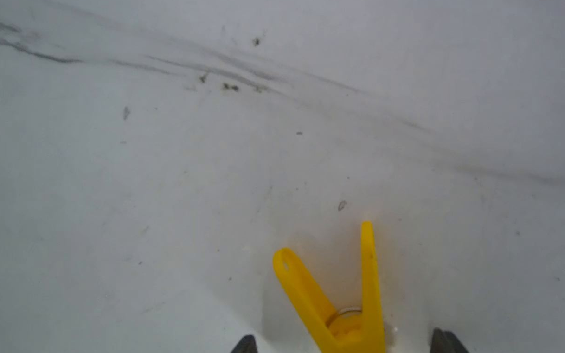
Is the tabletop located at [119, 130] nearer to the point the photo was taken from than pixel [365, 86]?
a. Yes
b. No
b
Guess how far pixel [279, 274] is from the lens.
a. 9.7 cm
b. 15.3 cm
a
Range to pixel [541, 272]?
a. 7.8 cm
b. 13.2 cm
a
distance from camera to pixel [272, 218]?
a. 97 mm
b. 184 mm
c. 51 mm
a
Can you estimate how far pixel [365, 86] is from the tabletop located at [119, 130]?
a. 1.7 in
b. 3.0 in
b
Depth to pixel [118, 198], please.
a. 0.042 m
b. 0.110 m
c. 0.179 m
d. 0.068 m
b
